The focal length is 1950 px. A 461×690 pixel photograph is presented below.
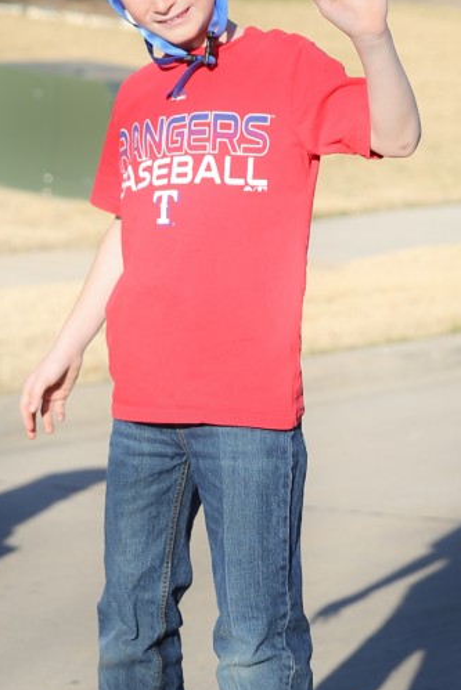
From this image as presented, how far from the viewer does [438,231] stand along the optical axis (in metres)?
15.1

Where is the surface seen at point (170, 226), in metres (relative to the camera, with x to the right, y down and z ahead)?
(-0.11, -0.23, 3.75)

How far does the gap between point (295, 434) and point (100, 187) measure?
0.71 meters

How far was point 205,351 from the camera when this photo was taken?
3734 millimetres

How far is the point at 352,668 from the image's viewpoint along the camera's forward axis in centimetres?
576

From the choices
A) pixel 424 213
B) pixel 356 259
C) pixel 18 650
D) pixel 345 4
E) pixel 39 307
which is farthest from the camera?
pixel 424 213

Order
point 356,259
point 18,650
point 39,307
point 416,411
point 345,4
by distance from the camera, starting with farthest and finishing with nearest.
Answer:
point 356,259, point 39,307, point 416,411, point 18,650, point 345,4

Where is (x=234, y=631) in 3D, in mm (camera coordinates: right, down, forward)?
(8, 558, 3769)

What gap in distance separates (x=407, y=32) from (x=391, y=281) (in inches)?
569

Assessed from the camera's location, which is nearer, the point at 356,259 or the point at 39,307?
the point at 39,307

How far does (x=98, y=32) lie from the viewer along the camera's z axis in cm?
2483

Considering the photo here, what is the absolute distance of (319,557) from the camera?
698cm

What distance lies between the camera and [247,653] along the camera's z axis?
375 cm

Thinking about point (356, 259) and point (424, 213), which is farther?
point (424, 213)

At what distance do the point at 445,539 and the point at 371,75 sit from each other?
395 centimetres

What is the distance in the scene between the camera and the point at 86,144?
52.9ft

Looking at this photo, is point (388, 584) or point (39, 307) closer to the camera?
point (388, 584)

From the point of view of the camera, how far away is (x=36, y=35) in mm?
24263

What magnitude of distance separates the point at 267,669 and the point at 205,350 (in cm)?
63

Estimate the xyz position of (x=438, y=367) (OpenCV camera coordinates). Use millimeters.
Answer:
(1142, 122, 10702)

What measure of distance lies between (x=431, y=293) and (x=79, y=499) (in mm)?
4892

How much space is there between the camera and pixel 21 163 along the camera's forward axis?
55.0 feet

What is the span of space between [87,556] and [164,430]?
3.31m
